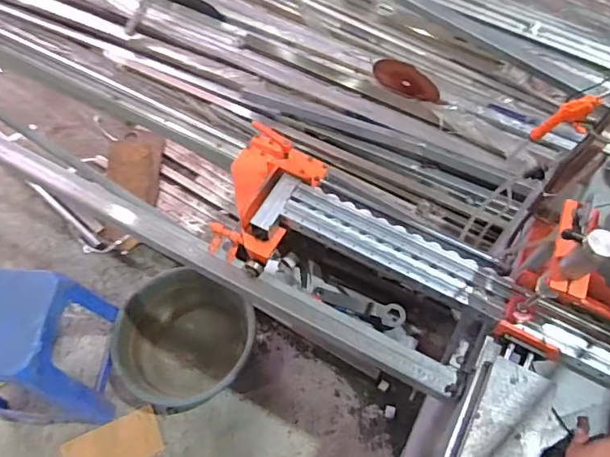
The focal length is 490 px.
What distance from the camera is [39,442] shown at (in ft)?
4.832

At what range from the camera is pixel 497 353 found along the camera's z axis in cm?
81.4

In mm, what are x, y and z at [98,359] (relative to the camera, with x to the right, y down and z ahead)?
(-645, 411, 1578)

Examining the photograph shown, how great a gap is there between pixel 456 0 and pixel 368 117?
67.0cm

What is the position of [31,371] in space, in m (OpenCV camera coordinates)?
(-0.615, 0.323, 1.145)

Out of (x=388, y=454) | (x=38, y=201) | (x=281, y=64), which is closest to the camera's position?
(x=388, y=454)

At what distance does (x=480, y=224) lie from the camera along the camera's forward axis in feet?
4.629

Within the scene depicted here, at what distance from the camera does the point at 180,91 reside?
1.972 meters

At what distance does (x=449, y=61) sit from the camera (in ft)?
6.292

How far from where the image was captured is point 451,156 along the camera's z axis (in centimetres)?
168.5

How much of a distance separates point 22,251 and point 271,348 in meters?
0.927

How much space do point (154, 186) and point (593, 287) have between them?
1.434 m

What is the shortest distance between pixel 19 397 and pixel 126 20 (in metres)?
1.460

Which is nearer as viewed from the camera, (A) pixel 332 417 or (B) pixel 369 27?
(A) pixel 332 417

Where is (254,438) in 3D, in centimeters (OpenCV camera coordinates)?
(-14.6, 61.6, 143.8)

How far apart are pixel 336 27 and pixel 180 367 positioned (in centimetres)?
145.7

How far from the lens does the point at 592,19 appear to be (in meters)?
2.061

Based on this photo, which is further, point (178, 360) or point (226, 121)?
point (226, 121)

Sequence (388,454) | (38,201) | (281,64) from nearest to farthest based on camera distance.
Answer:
1. (388,454)
2. (38,201)
3. (281,64)

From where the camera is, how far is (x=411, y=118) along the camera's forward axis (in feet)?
5.668

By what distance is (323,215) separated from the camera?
0.910m

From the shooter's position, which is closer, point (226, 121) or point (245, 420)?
point (245, 420)

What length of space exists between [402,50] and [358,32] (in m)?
0.217
